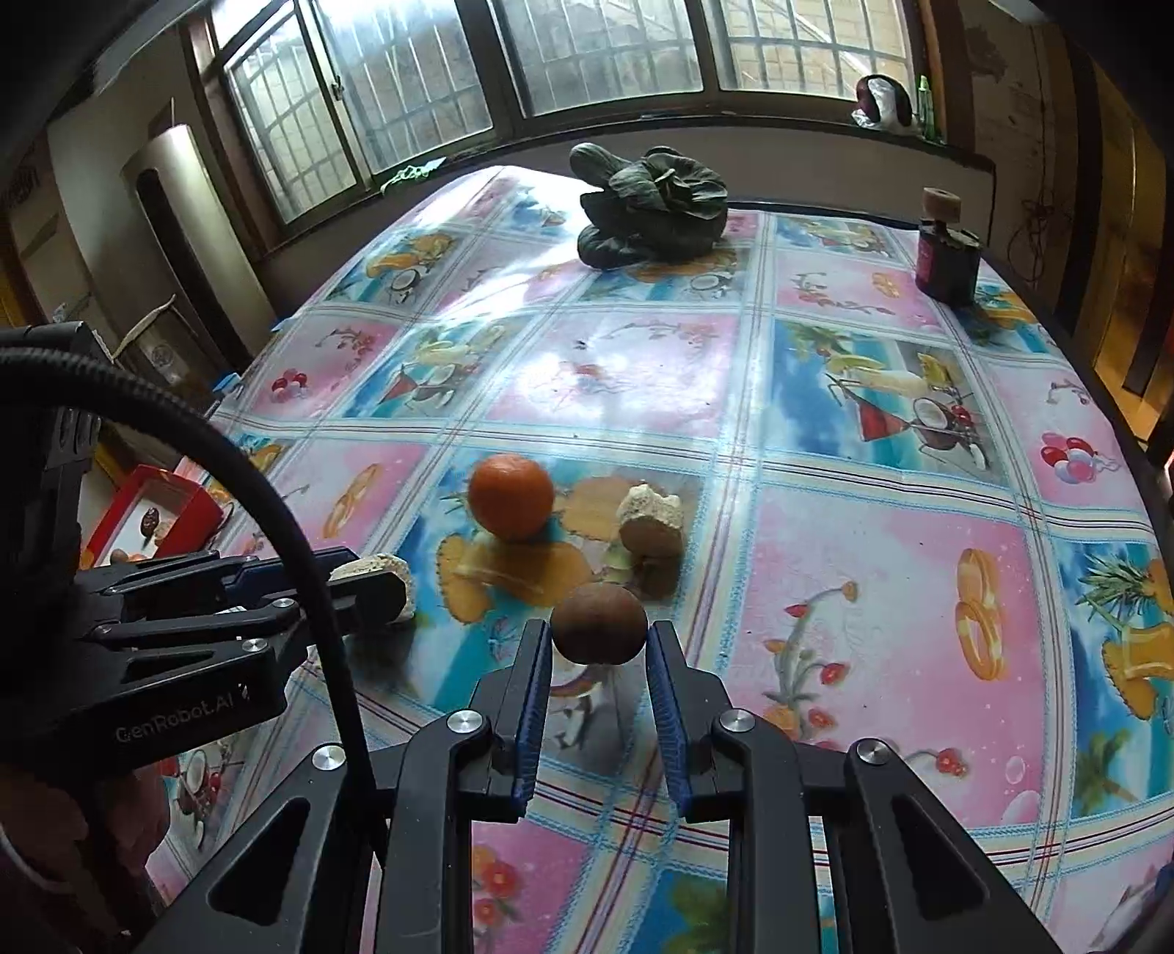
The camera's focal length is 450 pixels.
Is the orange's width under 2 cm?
No.
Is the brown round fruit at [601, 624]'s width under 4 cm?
Yes.
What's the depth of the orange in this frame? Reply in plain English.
Somewhere near 16.9 cm.
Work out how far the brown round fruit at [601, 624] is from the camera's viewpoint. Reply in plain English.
I'd estimate 11.6 cm.
